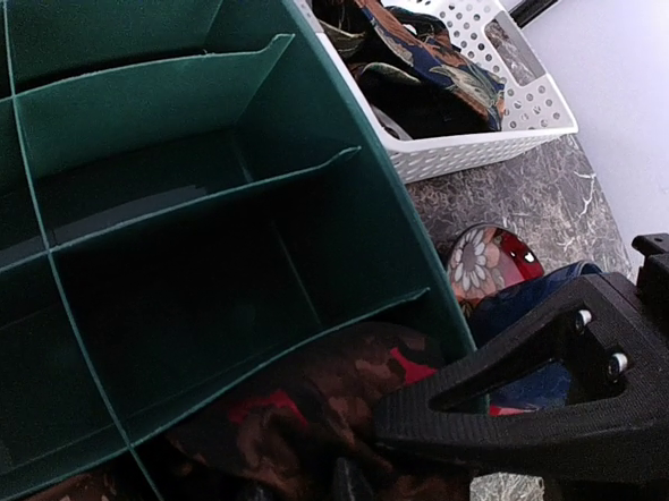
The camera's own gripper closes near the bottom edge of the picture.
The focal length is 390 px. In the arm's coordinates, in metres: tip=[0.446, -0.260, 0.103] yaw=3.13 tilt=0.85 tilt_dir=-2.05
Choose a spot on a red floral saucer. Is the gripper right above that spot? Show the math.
Red floral saucer: pixel (491, 260)
Where the gripper would land: (305, 479)
Gap right in the picture ≈ 0.202 m
Gap up in the picture ≈ 0.116 m
Picture right, in the arm's axes = (cos(yaw), sin(yaw)) = (cos(3.13), sin(3.13)) = (-1.000, 0.012)
Picture up, in the arm's axes = (-sin(yaw), cos(yaw)) = (-0.012, -1.000)
Move = gap right × picture right + gap up × picture up = 0.202 × (-1.000, 0.012) + 0.116 × (-0.012, -1.000) = (-0.203, -0.114) m
New position = tip + move = (0.446, -0.260) + (-0.203, -0.114) = (0.243, -0.374) m
Length of the move = √((-0.203)² + (-0.114)²) = 0.233 m
Lined up (within 0.02 m)? 0.233 ≥ 0.02, so no
